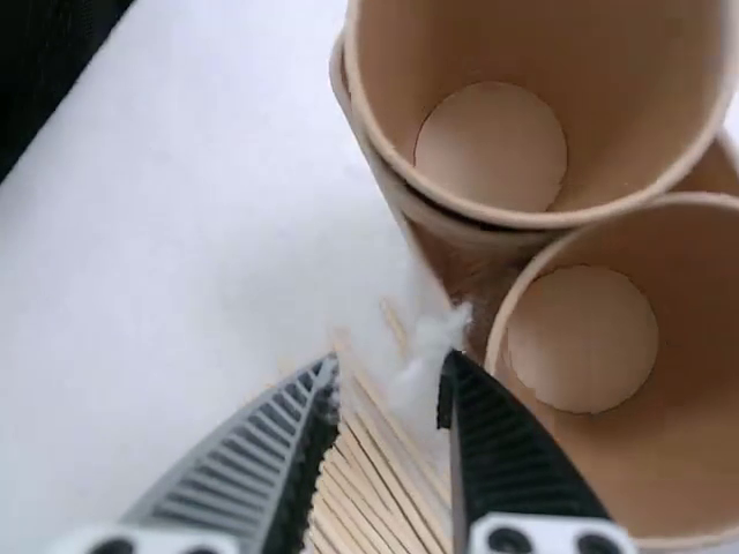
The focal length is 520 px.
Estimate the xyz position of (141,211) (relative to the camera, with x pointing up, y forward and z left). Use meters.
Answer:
(0.034, 0.302, 0.126)

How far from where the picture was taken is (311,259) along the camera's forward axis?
0.287 meters

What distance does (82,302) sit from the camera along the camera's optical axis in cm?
30.8

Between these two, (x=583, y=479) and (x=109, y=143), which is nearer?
(x=583, y=479)

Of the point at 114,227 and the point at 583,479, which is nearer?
the point at 583,479

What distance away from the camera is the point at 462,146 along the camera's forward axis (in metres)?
0.197

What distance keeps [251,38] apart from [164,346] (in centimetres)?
17.9

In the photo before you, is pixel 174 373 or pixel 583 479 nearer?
pixel 583 479

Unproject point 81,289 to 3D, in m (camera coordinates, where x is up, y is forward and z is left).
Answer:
(-0.010, 0.308, 0.163)

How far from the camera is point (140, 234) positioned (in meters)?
0.302

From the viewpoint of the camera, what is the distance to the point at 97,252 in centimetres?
30.6

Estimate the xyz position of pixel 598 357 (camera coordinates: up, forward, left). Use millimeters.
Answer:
(-32, 195, -89)

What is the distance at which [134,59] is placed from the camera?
0.299 metres

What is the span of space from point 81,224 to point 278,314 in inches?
5.10

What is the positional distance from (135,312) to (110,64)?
0.143m

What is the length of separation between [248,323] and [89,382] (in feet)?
0.340

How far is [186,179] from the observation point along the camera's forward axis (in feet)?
0.975

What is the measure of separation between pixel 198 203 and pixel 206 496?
23.5cm

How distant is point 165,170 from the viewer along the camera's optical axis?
29.9cm

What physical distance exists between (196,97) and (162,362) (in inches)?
5.98

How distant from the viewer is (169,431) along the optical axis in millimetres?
301
